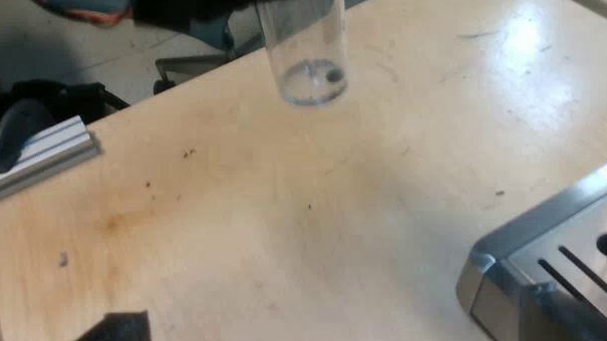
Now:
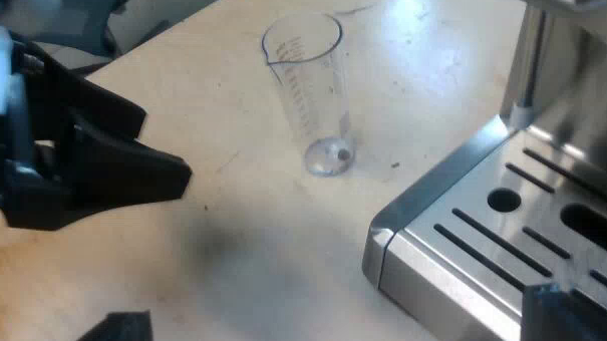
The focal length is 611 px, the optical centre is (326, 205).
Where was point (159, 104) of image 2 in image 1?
[276, 103]
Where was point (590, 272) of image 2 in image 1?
out of view
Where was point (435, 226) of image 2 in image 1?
[539, 260]
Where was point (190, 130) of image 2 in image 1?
[302, 132]
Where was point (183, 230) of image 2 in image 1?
[284, 224]
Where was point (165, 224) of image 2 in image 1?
[268, 216]
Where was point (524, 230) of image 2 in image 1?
out of view
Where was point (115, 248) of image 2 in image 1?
[221, 232]
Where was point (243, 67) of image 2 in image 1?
[360, 78]
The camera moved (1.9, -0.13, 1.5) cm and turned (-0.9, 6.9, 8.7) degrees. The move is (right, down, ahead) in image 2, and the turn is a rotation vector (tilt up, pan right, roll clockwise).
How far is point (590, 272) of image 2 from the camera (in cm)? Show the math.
Match in image 1: out of view, so can't triangulate
Estimated depth ≈ 32.2 cm
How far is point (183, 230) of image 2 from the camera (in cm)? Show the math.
Match in image 1: (284, 224)
Lens distortion: small
With the camera's turn undone = (284, 224) rotated by (0.9, -6.9, -8.7) degrees = (212, 227)
Disparity in x = 212 − 183 = 29 px
Pixels from centre = 212 − 326 = -114 px
Depth = (focal length × move right − pixels from centre × move ahead) ÷ disparity = (611 × 1.9 − (-114) × 1.5) ÷ 29 = (1160.9 − (-171)) ÷ 29 = 1331.9 ÷ 29 = 45.9 cm
